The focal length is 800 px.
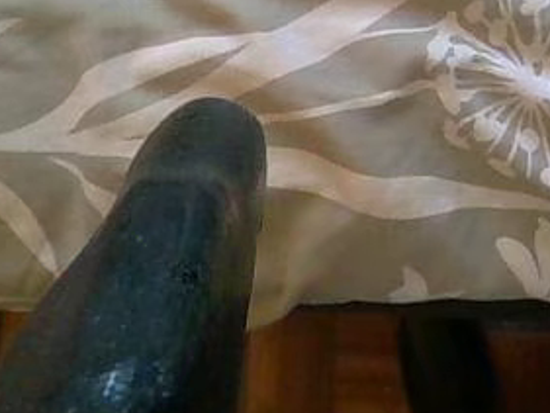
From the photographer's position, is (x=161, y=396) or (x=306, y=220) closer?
(x=161, y=396)

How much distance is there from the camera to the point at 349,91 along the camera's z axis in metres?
0.260

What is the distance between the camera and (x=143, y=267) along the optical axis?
0.066 metres

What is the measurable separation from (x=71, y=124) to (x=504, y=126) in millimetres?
149

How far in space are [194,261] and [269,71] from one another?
8.00 inches

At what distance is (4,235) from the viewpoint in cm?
29.9

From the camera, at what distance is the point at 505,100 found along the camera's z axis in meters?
0.252

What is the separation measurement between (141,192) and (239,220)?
0.011m

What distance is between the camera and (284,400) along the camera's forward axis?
710 mm

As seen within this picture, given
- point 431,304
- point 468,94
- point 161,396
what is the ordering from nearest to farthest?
point 161,396 → point 468,94 → point 431,304

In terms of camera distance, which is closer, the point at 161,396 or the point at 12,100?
the point at 161,396

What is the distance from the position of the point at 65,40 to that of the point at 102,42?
0.013 meters

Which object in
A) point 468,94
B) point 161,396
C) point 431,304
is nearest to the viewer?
point 161,396

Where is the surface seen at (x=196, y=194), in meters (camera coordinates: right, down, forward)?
(-0.007, -0.001, 0.074)

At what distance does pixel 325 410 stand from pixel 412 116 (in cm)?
48.9

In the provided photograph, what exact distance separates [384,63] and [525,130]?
52 mm

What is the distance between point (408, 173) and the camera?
262 millimetres

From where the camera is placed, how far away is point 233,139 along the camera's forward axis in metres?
0.093

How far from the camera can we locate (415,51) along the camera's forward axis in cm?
25.6

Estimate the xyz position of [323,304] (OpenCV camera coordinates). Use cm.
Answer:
(1.8, 3.5, 29.4)

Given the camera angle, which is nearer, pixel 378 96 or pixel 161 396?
pixel 161 396

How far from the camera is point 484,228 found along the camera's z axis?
0.266 m

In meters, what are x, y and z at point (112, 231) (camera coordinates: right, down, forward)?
(-0.014, 0.002, 0.071)
